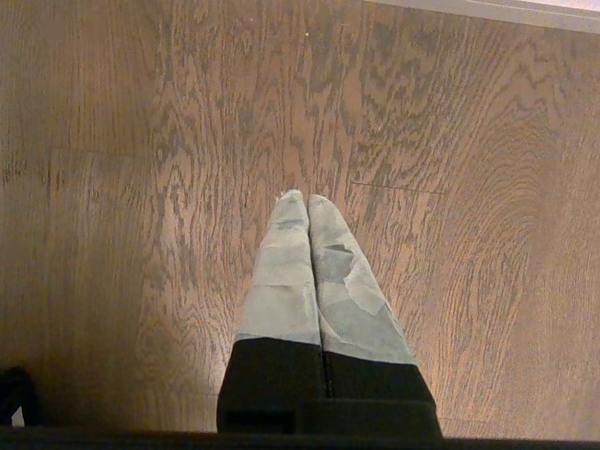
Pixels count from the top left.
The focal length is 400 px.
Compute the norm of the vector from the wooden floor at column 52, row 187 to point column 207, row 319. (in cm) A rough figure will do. 27 cm
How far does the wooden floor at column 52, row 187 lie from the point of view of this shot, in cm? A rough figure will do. 49 cm
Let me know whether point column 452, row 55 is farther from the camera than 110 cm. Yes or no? No
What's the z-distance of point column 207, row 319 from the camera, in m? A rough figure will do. 0.54 m
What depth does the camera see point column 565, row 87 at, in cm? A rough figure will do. 54 cm
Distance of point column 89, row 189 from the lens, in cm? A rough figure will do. 50 cm
